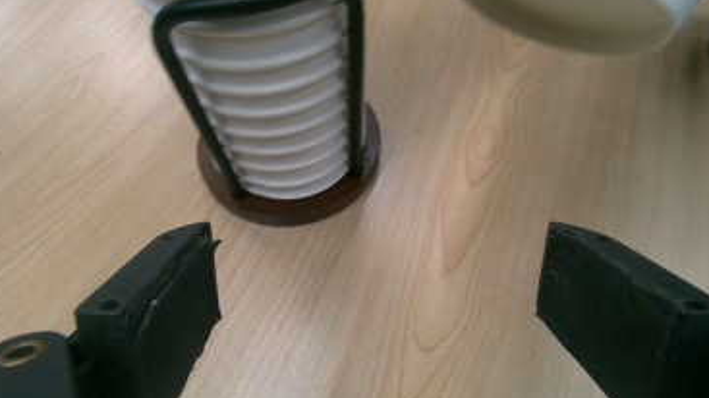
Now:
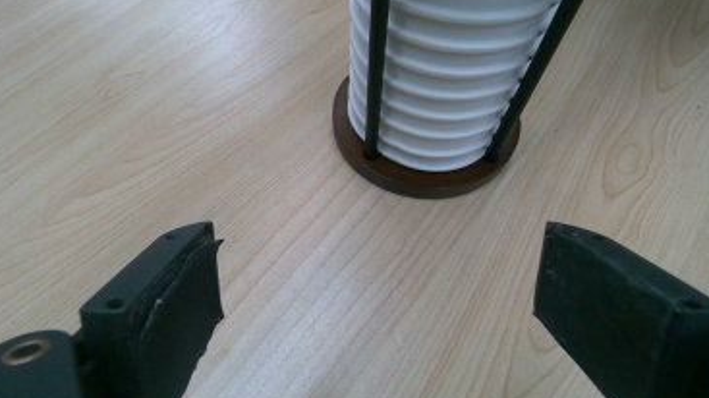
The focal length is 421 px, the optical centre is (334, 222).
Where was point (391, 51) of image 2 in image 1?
[210, 103]
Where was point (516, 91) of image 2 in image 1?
[349, 111]
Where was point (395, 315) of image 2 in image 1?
[286, 349]
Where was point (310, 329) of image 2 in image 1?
[205, 384]
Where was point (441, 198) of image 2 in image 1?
[317, 220]
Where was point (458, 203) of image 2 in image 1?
[334, 222]
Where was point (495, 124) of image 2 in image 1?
[345, 143]
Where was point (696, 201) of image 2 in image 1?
[549, 172]
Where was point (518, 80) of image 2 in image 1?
[346, 101]
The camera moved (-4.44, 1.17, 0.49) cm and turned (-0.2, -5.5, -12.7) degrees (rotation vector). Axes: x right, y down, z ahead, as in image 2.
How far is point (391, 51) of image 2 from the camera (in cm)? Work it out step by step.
Match in image 1: (210, 103)
Lens distortion: small
Corrected for the turn = (210, 103) rotated by (0.2, 5.5, 12.7) degrees = (281, 84)
Shift in x = 281 - 391 = -110 px
Pixels from centre = 281 - 334 = -53 px
Depth = (focal length * move right - pixels from centre * move ahead) / shift = (421 * (-4.44) - (-53) * 0.49) / (-110) = (-1869.24 - (-25.97)) / (-110) = -1843.27 / (-110) = 16.8 cm
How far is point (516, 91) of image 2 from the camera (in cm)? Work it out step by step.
Match in image 1: (349, 111)
Lens distortion: small
Corrected for the turn = (349, 111) rotated by (0.2, 5.5, 12.7) degrees = (414, 119)
Shift in x = 414 - 516 = -102 px
Pixels from centre = 414 - 334 = 80 px
Depth = (focal length * move right - pixels from centre * move ahead) / shift = (421 * (-4.44) - 80 * 0.49) / (-102) = (-1869.24 - 39.2) / (-102) = -1908.44 / (-102) = 18.7 cm
